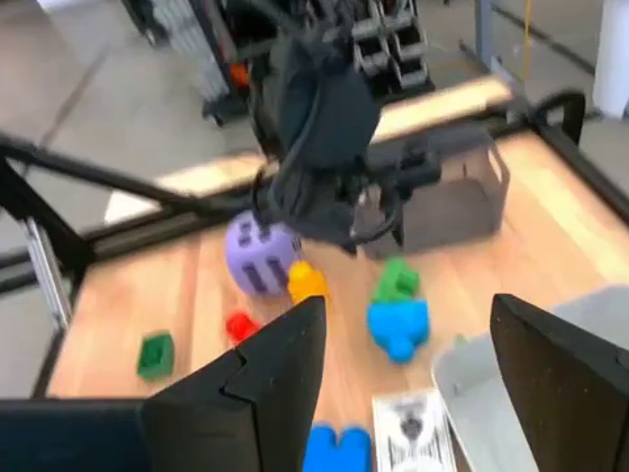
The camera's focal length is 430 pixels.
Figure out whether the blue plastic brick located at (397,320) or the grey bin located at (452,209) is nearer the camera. The blue plastic brick.
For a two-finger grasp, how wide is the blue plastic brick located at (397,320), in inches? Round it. 2 in.
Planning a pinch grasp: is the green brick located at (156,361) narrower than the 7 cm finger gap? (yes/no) Yes.
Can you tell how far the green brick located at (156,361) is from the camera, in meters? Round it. 0.47 m.
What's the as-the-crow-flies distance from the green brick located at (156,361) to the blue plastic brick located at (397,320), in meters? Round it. 0.28 m.
